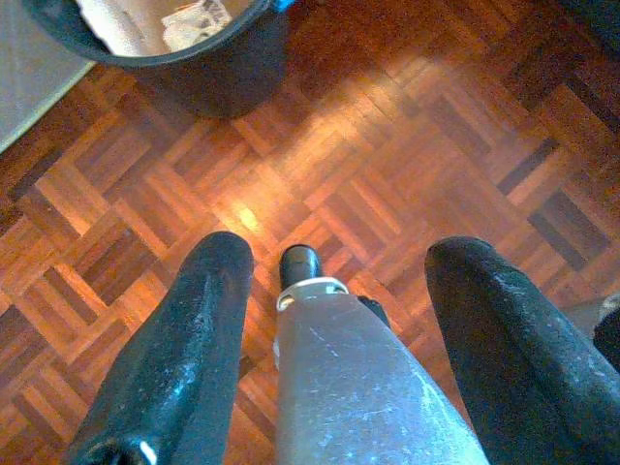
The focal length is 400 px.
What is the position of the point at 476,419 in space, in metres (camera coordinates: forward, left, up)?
(0.077, -0.033, -0.037)

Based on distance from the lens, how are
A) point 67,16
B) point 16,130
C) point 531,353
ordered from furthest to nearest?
point 16,130 → point 67,16 → point 531,353

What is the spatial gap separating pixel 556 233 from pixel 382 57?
0.42 metres

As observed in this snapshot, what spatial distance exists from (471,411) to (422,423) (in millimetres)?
50

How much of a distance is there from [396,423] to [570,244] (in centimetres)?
66.4

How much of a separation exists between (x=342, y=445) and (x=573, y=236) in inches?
26.92

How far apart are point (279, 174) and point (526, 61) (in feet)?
1.50

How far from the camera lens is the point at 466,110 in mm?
649

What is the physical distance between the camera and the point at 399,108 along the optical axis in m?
0.65

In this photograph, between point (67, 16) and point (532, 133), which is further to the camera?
point (532, 133)

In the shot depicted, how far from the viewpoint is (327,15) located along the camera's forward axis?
65.6 centimetres

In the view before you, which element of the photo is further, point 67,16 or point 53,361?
point 53,361

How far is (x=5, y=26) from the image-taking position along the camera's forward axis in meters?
0.50

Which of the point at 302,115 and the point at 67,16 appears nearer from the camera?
the point at 67,16

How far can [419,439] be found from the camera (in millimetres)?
119

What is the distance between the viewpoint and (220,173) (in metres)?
0.67

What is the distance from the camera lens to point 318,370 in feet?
0.53

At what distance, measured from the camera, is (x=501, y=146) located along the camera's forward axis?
0.65 m

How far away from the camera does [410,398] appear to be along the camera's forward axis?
137 mm

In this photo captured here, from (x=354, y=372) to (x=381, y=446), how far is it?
0.122 feet

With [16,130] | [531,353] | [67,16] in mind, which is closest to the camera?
[531,353]

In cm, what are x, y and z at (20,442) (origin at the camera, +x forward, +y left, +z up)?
(68.4, 50.8, -36.2)

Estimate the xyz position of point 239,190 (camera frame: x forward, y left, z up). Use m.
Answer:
(0.667, 0.121, 0.077)
